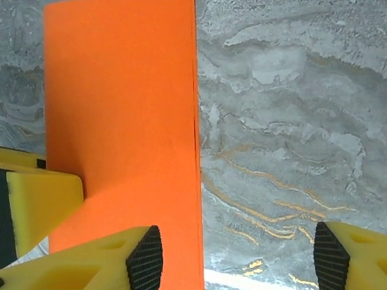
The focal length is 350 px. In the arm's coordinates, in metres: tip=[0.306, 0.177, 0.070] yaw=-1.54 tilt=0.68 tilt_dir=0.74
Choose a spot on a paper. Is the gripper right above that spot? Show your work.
Paper: pixel (122, 118)
Where the gripper would land: (300, 201)
Offset right in the picture ≈ -0.088 m
Offset up in the picture ≈ 0.037 m
Picture right, in the arm's axes = (cos(yaw), sin(yaw)) = (cos(-1.54), sin(-1.54)) = (0.031, -1.000)
Picture up, in the arm's axes = (-sin(yaw), cos(yaw)) = (1.000, 0.031)
Move = offset right × picture right + offset up × picture up = -0.088 × (0.031, -1.000) + 0.037 × (1.000, 0.031) = (0.034, 0.089) m
Goal = tip + move = (0.306, 0.177) + (0.034, 0.089) = (0.340, 0.266) m
Length of the move = √(0.034² + 0.089²) = 0.095 m
Lined up (within 0.02 m)? 0.095 ≥ 0.02, so no
